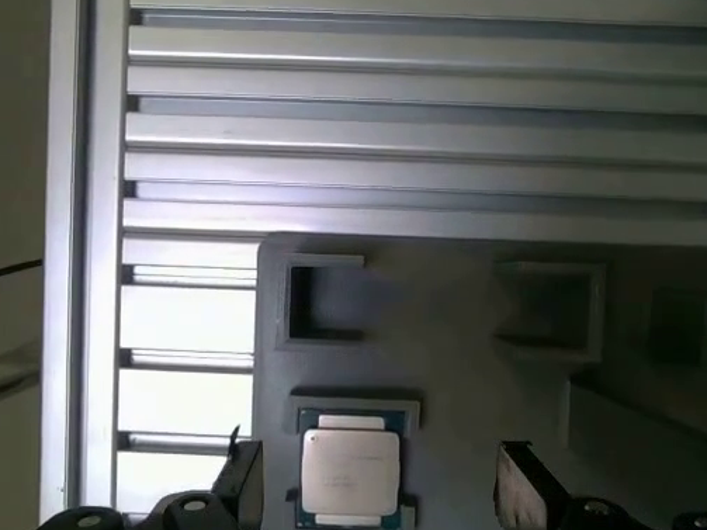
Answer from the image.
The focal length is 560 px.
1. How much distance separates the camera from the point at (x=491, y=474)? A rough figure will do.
0.25 m
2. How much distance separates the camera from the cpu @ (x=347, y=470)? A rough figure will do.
0.24 m
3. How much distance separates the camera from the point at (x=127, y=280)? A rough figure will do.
0.26 m
